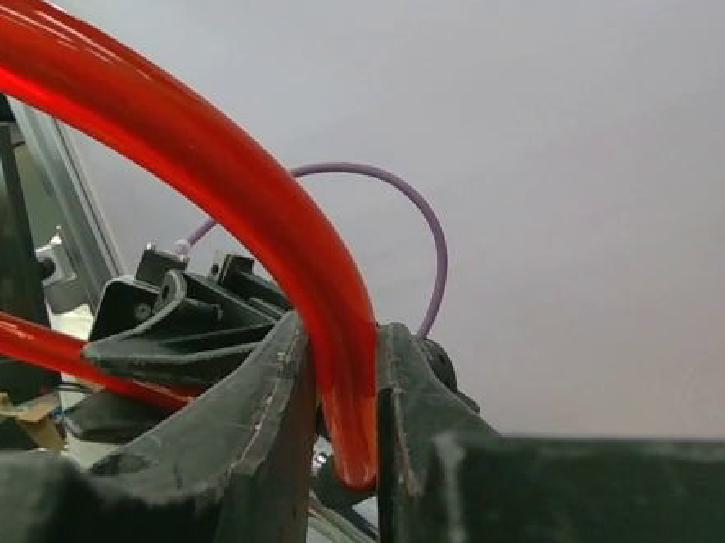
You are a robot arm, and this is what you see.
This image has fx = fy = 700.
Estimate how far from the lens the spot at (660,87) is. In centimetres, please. 63.8
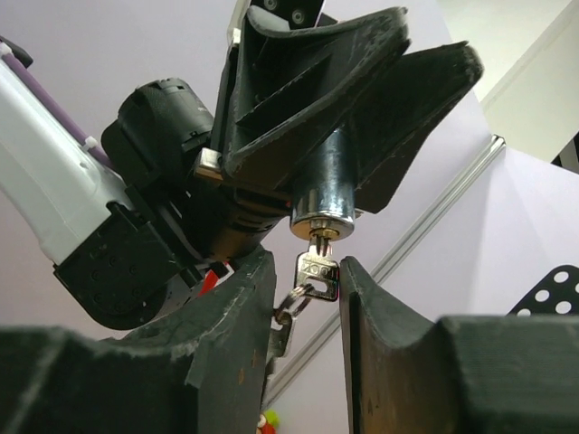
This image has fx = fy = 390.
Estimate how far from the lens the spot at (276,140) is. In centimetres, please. 13.0
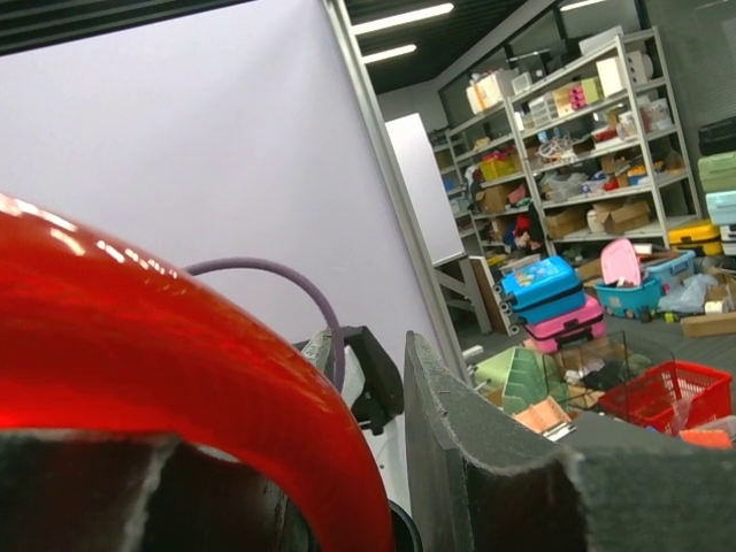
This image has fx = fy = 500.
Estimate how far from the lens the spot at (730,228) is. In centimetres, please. 329.8
